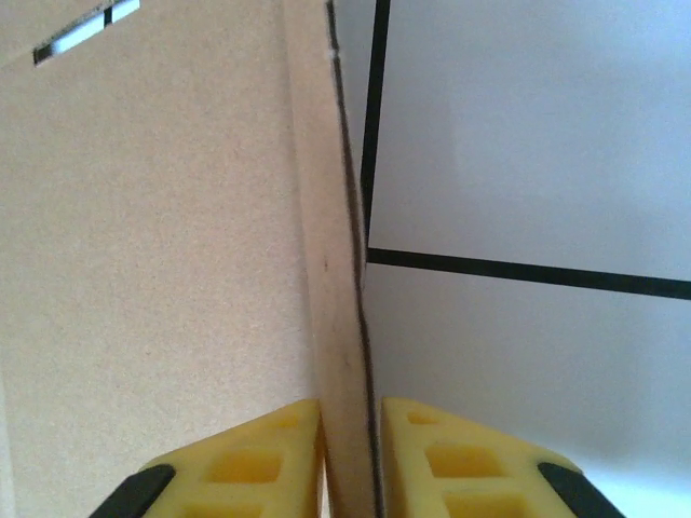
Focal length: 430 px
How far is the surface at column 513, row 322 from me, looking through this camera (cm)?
It's roughly 10.1 cm from the lens.
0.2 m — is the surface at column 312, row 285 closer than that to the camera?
Yes
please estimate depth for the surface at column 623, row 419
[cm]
I'd say 9.3 cm.
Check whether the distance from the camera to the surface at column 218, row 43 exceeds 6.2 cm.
Yes
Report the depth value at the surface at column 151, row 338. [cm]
Roughly 13.9 cm from the viewpoint.
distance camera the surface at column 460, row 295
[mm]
Estimated at 105 mm.
